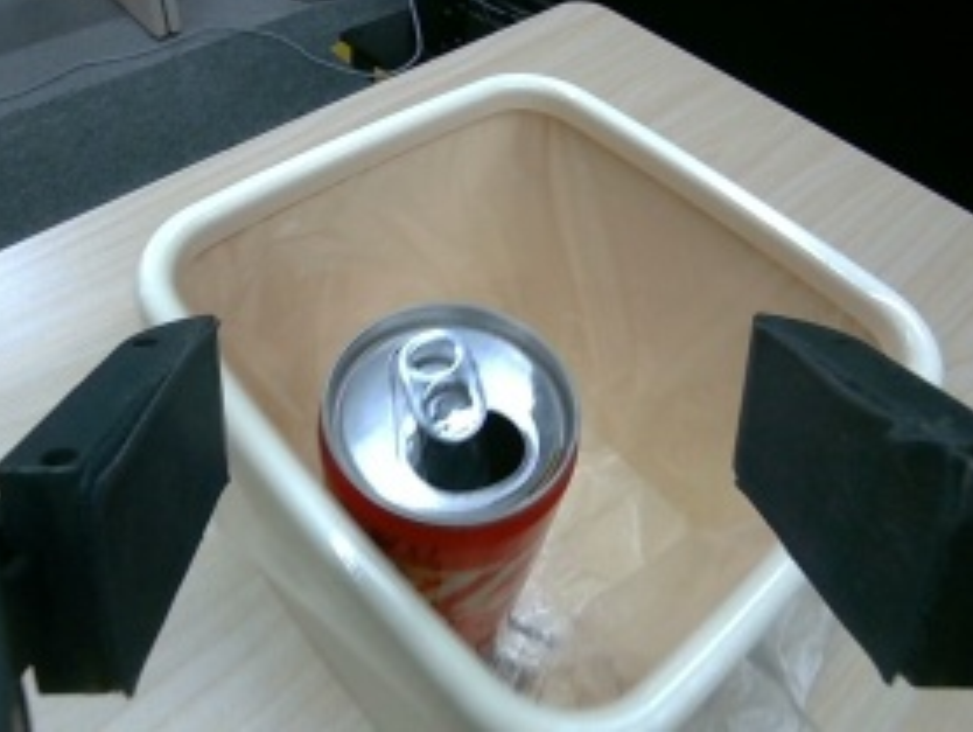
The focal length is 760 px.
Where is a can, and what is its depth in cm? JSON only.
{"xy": [449, 415], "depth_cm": 16.1}
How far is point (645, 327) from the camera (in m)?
0.27
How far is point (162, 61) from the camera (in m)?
1.56
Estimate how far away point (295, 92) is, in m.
1.52
